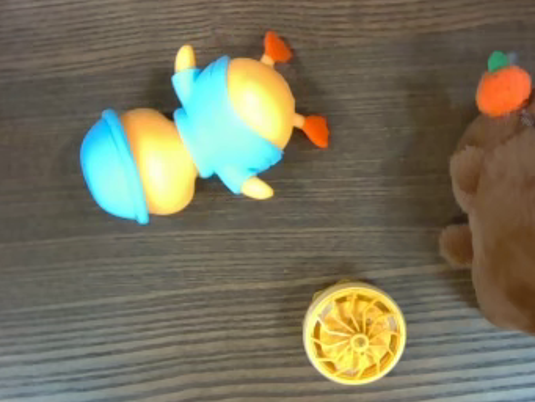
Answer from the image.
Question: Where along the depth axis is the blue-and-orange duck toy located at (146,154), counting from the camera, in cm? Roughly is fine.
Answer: 22cm.

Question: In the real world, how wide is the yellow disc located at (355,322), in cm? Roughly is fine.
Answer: I'd put it at 5cm.

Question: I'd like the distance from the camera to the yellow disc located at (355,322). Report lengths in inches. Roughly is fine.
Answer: 10in or so.

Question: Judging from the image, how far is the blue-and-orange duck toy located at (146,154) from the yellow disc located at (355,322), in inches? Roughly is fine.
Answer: About 5in.

